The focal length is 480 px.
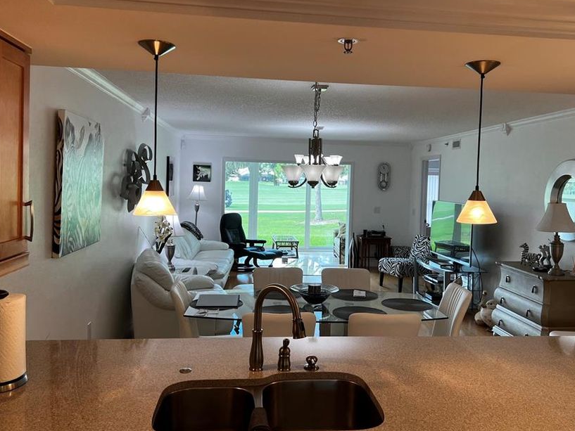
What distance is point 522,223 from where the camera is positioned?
218 inches

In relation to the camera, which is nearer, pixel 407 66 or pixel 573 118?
pixel 407 66

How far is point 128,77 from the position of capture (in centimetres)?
391

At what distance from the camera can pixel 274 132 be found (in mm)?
8120

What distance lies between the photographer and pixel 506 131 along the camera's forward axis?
19.2 ft

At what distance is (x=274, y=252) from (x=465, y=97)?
511 centimetres

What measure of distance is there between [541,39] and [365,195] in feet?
26.4

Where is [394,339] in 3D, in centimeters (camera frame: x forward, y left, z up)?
(228, -51, -59)

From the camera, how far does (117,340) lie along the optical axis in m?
2.23

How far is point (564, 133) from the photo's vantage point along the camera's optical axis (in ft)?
15.9

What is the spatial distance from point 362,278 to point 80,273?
244cm

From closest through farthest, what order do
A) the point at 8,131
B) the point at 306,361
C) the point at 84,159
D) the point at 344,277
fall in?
the point at 8,131, the point at 306,361, the point at 84,159, the point at 344,277

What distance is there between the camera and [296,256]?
963 cm

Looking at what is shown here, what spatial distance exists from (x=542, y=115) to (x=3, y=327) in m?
5.33

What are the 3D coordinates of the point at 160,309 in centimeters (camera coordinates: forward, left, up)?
(442, 115, -85)

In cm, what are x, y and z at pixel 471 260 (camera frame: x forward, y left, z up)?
(630, -244, -60)

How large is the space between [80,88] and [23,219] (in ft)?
7.02

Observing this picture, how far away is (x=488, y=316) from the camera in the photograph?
214 inches

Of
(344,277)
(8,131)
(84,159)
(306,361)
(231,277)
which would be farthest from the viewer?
(231,277)

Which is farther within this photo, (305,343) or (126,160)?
(126,160)

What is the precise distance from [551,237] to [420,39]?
14.0ft

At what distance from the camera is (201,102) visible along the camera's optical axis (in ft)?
16.8
